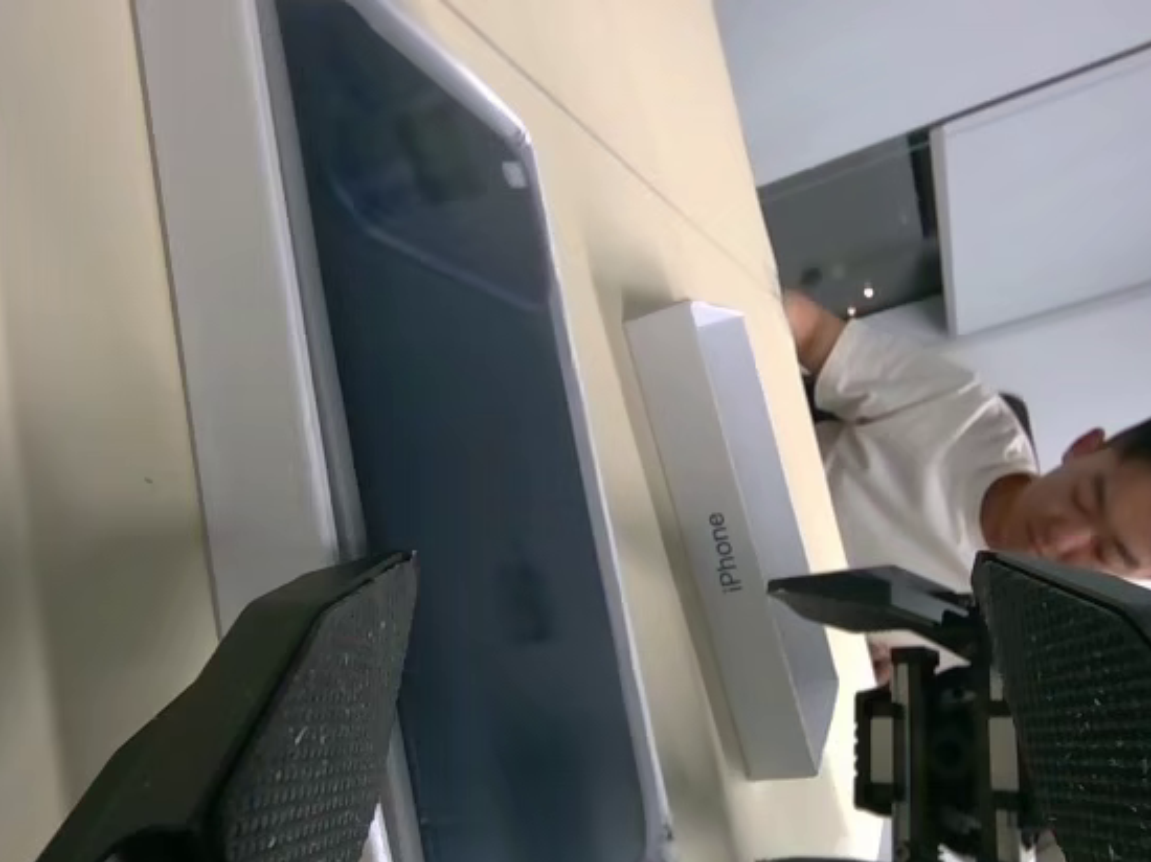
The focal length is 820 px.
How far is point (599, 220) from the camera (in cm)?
33.0
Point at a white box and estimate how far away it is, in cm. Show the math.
Position in the image: (693, 356)
Endpoints: (679, 303), (806, 774)
Apparent size = √((806 − 679)² + (774 − 303)²) = 488 px
Actual size ≈ 20.0 cm
Depth = focal length × actual size ÷ apparent size = 820 × 20.0 ÷ 488 = 33.6 cm
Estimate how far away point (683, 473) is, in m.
0.333
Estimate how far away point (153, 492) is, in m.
0.107
